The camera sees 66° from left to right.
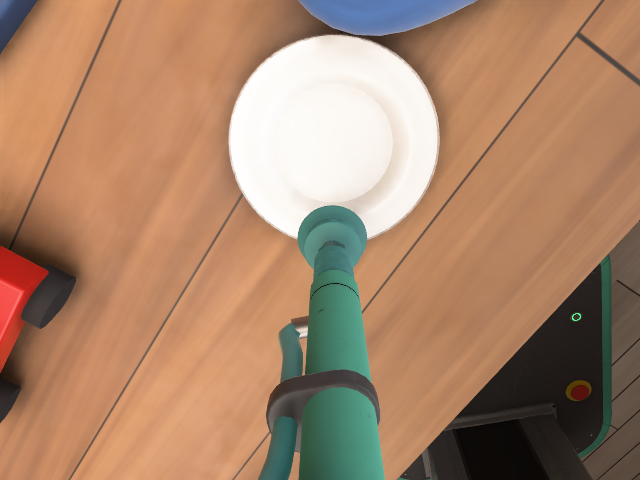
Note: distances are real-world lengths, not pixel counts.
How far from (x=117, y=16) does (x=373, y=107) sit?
137 mm

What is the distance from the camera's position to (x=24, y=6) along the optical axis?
23.5 cm

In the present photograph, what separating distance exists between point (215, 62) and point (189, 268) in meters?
0.12

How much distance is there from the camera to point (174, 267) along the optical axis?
0.29m

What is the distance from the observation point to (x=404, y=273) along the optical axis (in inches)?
11.56

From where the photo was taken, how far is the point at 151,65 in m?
0.25

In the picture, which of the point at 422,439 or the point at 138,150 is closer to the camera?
the point at 138,150

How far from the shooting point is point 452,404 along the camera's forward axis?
328 mm

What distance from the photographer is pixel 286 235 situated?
11.25 inches

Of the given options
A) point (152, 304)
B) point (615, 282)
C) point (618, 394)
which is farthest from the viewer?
point (618, 394)

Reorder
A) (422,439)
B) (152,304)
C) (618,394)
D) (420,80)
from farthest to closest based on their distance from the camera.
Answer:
(618,394), (422,439), (152,304), (420,80)

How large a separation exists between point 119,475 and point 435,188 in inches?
11.86

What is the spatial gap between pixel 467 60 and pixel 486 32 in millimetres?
15

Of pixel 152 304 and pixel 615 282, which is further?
pixel 615 282

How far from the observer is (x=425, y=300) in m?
0.30

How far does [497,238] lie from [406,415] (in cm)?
13.7

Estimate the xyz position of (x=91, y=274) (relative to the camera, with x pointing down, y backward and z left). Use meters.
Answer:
(0.021, -0.296, 0.139)

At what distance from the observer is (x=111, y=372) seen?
32.2cm

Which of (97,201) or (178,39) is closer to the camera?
(178,39)

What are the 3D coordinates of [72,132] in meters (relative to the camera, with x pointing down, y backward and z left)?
(-0.058, -0.266, 0.135)

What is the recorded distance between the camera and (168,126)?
0.26m

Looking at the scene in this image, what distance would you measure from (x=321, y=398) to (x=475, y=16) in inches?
8.30

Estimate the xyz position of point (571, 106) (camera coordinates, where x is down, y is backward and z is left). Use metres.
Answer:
(-0.070, -0.257, -0.133)
